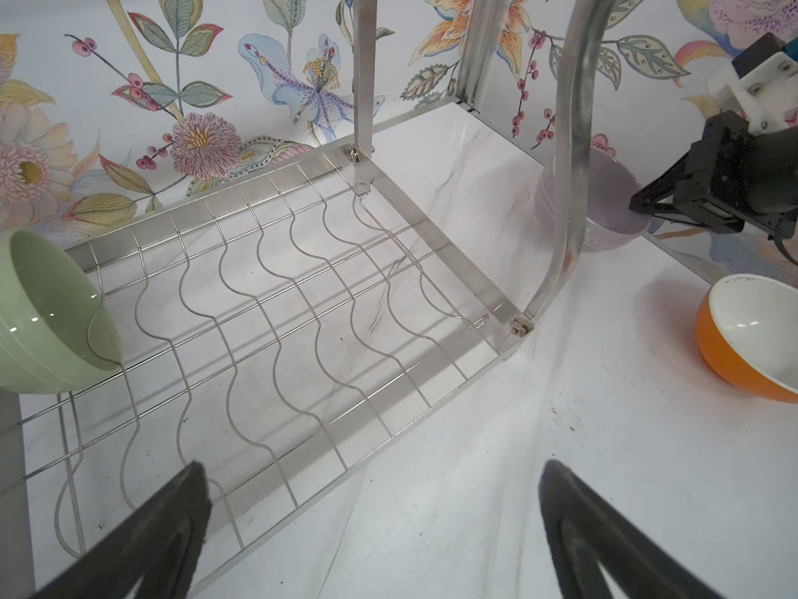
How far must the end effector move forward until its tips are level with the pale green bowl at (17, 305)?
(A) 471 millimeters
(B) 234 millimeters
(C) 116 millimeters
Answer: (C)
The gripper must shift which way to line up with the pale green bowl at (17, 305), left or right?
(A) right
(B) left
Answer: (B)
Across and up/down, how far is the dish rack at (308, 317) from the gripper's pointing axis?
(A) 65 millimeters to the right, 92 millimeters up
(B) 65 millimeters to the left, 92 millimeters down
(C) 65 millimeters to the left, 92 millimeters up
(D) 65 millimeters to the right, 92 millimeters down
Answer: (B)
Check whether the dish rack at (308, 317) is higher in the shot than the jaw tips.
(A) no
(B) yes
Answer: (B)
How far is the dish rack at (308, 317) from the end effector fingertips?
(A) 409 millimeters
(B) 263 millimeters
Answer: (B)
